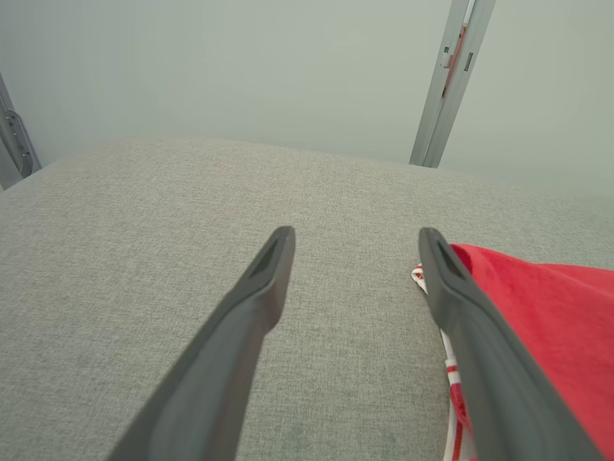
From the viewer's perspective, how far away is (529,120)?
63.1 centimetres

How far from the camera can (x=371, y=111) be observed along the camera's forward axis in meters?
0.678

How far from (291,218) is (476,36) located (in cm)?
57.1

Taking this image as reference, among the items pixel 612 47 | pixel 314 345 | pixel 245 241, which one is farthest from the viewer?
pixel 612 47

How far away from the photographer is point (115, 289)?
228 mm

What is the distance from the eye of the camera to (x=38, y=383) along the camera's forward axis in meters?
0.179

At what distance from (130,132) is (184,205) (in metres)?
0.620

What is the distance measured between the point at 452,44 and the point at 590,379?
2.071 feet

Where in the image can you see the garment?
(604, 358)

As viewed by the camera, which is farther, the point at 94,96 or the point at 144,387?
the point at 94,96

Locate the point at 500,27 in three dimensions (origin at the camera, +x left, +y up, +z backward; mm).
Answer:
(-374, 396, -541)

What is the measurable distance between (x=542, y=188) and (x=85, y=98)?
3.138 ft

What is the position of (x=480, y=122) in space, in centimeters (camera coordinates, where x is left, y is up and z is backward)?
(-39.1, 24.5, -65.3)

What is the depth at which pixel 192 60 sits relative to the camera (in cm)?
67.6

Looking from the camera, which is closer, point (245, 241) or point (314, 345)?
point (314, 345)

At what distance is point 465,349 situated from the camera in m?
0.068

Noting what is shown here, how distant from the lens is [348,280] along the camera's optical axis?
0.787ft

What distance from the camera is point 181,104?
73.8cm
